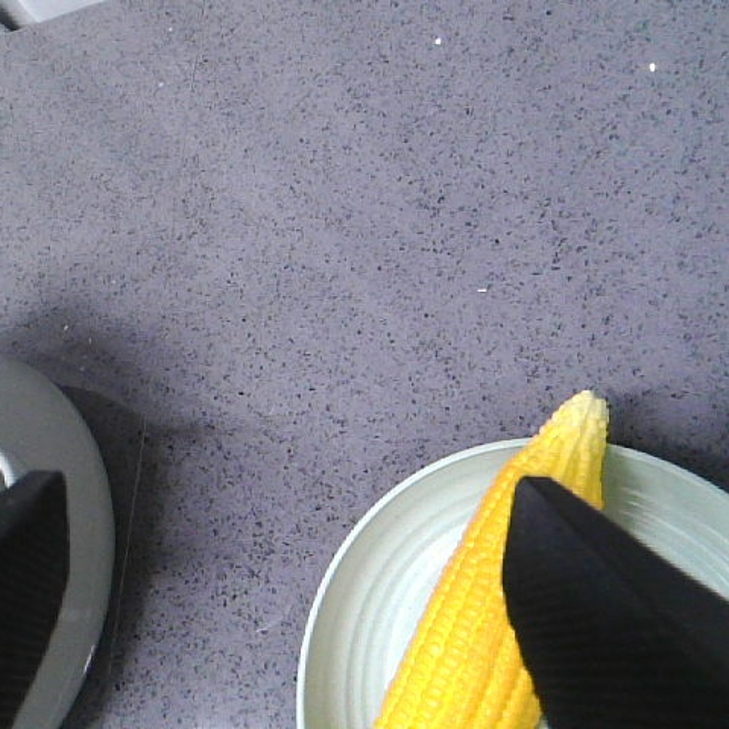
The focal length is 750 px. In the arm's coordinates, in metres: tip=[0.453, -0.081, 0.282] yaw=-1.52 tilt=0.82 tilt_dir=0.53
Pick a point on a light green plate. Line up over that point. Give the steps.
Light green plate: pixel (381, 573)
Where the gripper would land: (521, 581)
Offset right in the image ≈ -0.054 m
Offset up in the image ≈ 0.002 m
Image right, in the arm's axes = (cos(yaw), sin(yaw)) = (cos(-1.52), sin(-1.52)) = (0.051, -0.999)
Image up, in the arm's axes = (-sin(yaw), cos(yaw)) = (0.999, 0.051)
Move = offset right · image right + offset up · image up = -0.054 · (0.051, -0.999) + 0.002 · (0.999, 0.051) = (-0.001, 0.054) m
Goal = tip + move = (0.453, -0.081) + (-0.001, 0.054) = (0.452, -0.027) m
Length of the move = √((-0.001)² + 0.054²) = 0.054 m
Lined up before moving (within 0.02 m)? 0.054 ≥ 0.02, so no
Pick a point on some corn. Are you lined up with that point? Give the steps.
Corn: pixel (460, 679)
Where the gripper would land: (521, 581)
Offset right in the image ≈ -0.015 m
Offset up in the image ≈ -0.034 m
Image right, in the arm's axes = (cos(yaw), sin(yaw)) = (cos(-1.52), sin(-1.52)) = (0.051, -0.999)
Image up, in the arm's axes = (-sin(yaw), cos(yaw)) = (0.999, 0.051)
Move = offset right · image right + offset up · image up = -0.015 · (0.051, -0.999) + (-0.034) · (0.999, 0.051) = (-0.035, 0.013) m
Goal = tip + move = (0.453, -0.081) + (-0.035, 0.013) = (0.418, -0.068) m
Length of the move = √((-0.035)² + 0.013²) = 0.037 m
Lined up (within 0.02 m)? 0.037 ≥ 0.02, so no
